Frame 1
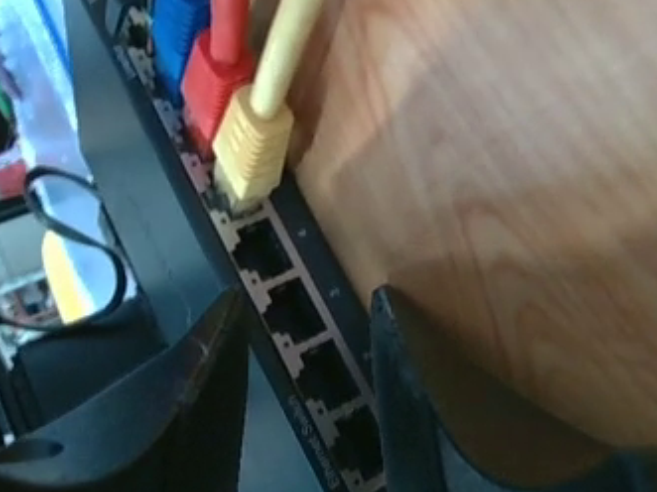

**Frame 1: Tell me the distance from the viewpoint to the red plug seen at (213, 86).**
139 millimetres

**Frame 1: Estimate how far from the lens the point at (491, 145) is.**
101 millimetres

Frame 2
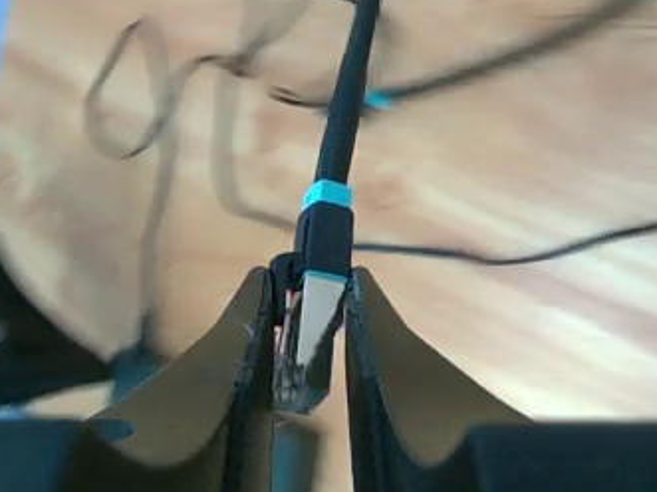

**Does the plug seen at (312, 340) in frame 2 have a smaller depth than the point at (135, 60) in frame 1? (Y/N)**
Y

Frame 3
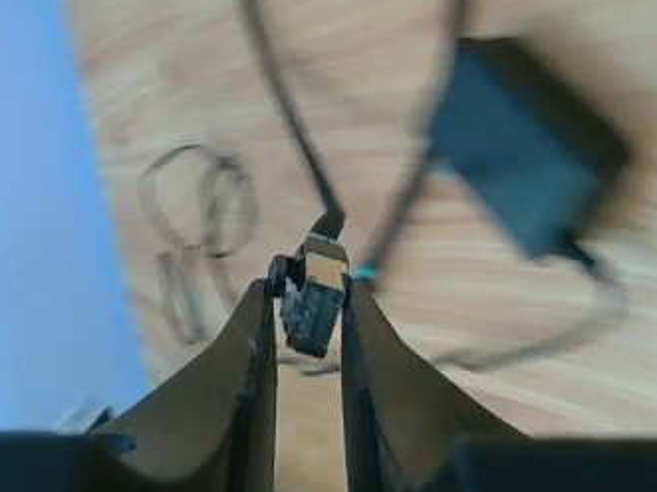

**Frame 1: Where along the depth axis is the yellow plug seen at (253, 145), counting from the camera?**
137 millimetres

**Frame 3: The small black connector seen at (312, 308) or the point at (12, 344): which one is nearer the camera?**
The small black connector seen at (312, 308)

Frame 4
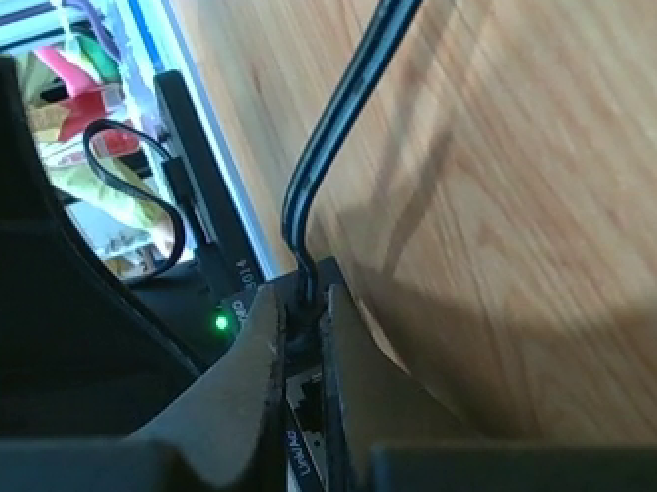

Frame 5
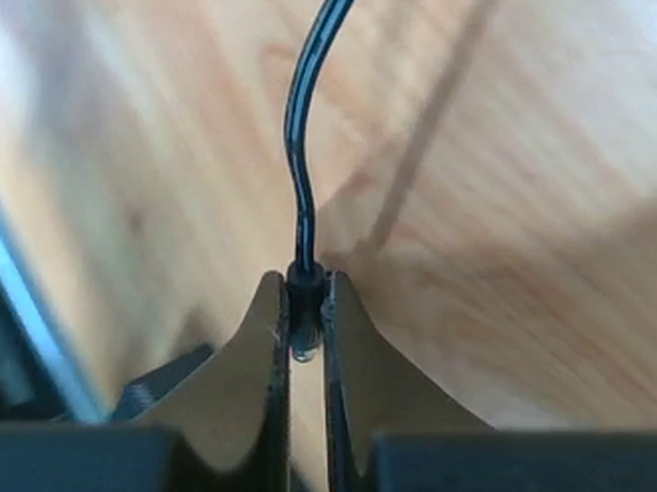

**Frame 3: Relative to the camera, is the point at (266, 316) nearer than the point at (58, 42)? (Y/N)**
Y

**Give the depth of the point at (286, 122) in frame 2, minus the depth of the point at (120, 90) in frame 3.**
-278 millimetres

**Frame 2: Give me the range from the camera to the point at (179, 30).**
492 millimetres

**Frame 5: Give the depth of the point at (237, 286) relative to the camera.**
178 millimetres

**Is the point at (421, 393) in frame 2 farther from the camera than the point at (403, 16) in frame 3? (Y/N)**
N

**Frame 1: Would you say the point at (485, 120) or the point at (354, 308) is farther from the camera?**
The point at (354, 308)

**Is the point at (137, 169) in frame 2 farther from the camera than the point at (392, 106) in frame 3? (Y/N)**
Y

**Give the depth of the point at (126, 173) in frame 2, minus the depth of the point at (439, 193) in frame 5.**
406 millimetres

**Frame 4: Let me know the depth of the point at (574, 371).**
76 millimetres

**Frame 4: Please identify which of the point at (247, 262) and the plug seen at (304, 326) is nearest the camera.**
The plug seen at (304, 326)

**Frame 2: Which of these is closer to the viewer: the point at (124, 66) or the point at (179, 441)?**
The point at (179, 441)

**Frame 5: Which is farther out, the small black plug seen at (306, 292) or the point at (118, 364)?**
The point at (118, 364)

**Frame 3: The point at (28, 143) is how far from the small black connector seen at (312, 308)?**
802 millimetres

